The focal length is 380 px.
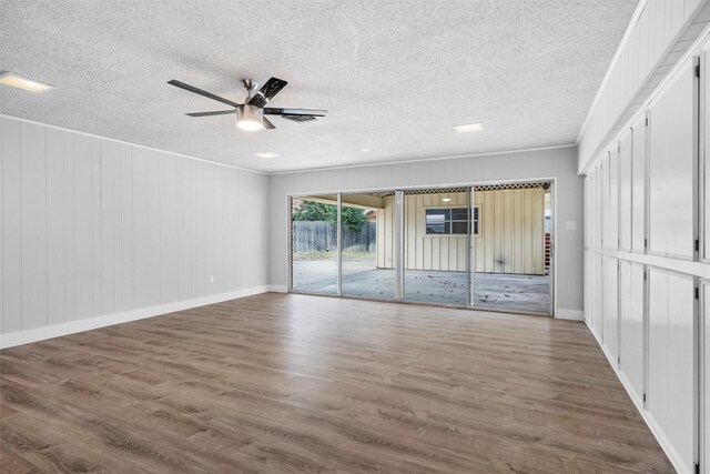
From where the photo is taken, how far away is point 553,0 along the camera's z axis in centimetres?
230

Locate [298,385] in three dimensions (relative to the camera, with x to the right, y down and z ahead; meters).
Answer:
(-0.48, 1.28, 3.23)

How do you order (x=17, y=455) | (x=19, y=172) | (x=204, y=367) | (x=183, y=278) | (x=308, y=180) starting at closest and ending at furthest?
(x=17, y=455) → (x=204, y=367) → (x=19, y=172) → (x=183, y=278) → (x=308, y=180)

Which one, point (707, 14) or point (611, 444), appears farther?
point (611, 444)

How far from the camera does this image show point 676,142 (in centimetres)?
198

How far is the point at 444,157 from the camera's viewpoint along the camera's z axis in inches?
269

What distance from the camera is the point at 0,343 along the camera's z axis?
14.3 ft

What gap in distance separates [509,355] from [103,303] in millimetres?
5509

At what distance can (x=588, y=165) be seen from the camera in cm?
487

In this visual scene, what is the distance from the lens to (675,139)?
1997mm

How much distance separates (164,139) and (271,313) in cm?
316

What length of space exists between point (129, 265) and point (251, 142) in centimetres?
268

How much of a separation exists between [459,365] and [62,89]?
15.6 feet

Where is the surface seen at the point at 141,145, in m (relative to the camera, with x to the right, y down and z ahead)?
(-3.39, -1.44, 5.95)

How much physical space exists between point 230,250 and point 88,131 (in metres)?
3.27

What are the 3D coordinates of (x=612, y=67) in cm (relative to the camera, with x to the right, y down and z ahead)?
(213, -140, 310)

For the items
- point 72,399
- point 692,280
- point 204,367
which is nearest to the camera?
point 692,280

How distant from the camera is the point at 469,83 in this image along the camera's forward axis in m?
3.55

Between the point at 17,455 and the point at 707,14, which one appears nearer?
the point at 707,14

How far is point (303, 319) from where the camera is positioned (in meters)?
5.82

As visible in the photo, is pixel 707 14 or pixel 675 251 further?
pixel 675 251

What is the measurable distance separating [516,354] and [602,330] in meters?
1.00

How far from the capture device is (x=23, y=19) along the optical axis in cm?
247
